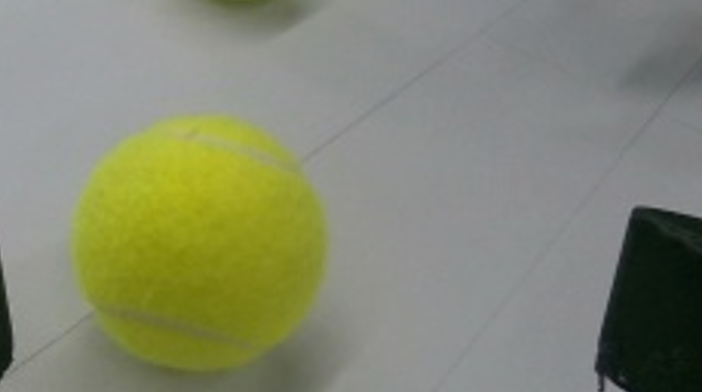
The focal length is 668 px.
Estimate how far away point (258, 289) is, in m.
0.15
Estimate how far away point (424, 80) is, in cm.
30.4
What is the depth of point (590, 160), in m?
0.28
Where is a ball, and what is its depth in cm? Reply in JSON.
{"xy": [200, 243], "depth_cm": 14.7}
